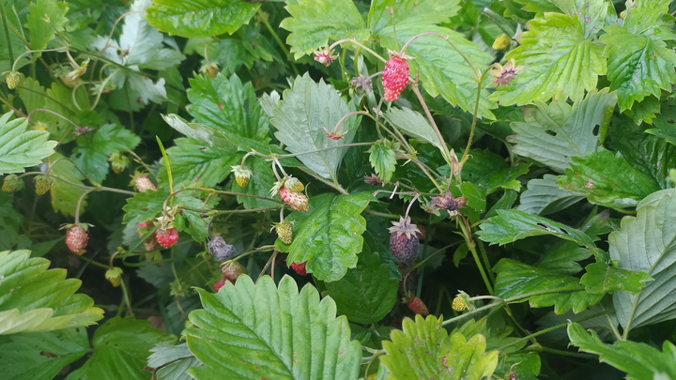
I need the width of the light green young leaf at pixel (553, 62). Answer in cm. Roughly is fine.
3 centimeters
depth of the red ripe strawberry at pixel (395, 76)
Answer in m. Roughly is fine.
0.19 meters
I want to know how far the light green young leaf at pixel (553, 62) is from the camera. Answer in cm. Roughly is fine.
21 centimeters
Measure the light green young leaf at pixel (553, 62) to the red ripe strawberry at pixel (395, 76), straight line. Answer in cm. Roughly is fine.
6 centimeters
